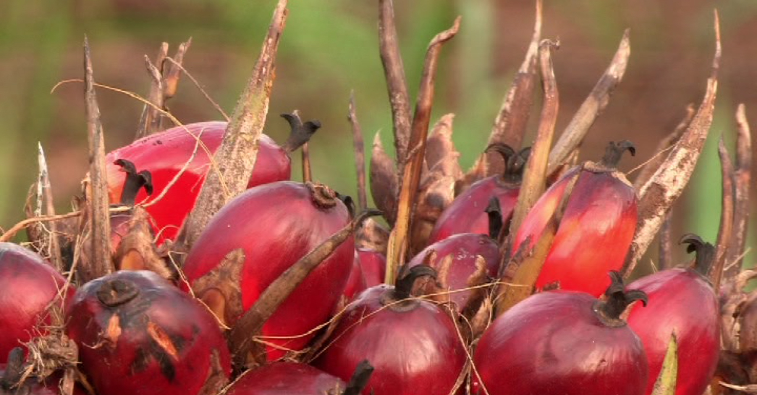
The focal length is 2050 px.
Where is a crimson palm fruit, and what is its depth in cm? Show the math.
Location: (192, 177)
Edge pixels: (109, 182), (313, 130)
Size in the image = √((313 - 109)² + (182 - 130)²) = 211 px
Real size ≈ 4.8 cm
Depth = focal length · real size / size in the image = 2050 · 4.8 / 211 = 46.6 cm
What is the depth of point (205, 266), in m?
0.420
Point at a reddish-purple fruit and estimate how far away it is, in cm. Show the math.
Location: (271, 254)
Edge pixels: (212, 308), (341, 201)
Size in the image = √((341 - 212)² + (308 - 201)²) = 168 px
Real size ≈ 3.4 cm
Depth = focal length · real size / size in the image = 2050 · 3.4 / 168 = 41.5 cm
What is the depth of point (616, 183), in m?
0.458
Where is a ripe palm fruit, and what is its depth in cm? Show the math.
Location: (584, 224)
Edge pixels: (558, 287), (622, 141)
Size in the image = √((622 - 558)² + (287 - 141)²) = 159 px
Real size ≈ 3.5 cm
Depth = focal length · real size / size in the image = 2050 · 3.5 / 159 = 45.1 cm
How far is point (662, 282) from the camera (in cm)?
44.5
